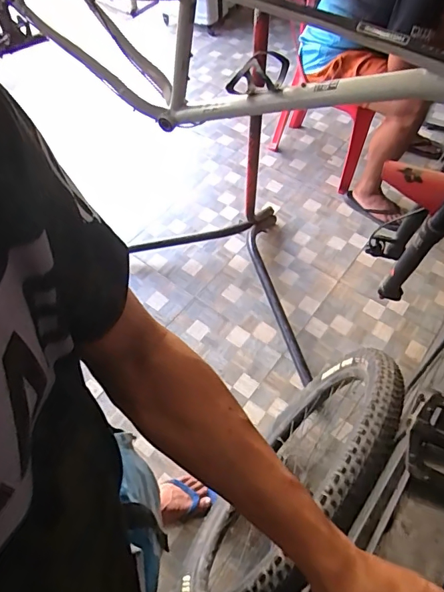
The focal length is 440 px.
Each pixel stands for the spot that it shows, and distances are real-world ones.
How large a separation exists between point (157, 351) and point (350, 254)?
59.15 inches

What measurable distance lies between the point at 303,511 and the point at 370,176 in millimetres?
1619

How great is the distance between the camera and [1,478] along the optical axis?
0.739ft

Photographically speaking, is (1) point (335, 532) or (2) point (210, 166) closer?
(1) point (335, 532)

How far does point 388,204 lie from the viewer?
1.802 m

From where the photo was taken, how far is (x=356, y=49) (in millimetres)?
1419

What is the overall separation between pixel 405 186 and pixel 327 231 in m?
0.959

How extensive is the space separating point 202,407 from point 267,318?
1.227m

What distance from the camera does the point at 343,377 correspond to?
1.127m

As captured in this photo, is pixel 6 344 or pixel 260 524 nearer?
pixel 6 344

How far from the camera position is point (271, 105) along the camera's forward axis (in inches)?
36.05

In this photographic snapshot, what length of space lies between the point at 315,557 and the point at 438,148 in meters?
2.131

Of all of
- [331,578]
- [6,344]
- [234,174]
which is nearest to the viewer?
[6,344]

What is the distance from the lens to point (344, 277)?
1729 millimetres

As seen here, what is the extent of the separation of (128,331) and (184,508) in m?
1.035

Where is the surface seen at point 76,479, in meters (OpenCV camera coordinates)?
(-0.097, 0.122, 0.307)

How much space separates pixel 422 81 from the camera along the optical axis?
705 mm

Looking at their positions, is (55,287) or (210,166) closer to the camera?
(55,287)

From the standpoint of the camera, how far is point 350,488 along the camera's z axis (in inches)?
27.39

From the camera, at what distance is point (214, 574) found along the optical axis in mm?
1186

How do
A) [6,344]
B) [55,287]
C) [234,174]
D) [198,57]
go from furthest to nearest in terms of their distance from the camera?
1. [198,57]
2. [234,174]
3. [55,287]
4. [6,344]

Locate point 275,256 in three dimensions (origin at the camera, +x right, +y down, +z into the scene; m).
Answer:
(0.213, -0.162, 1.741)

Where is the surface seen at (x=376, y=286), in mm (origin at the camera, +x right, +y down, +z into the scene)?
(587, -38, 1672)
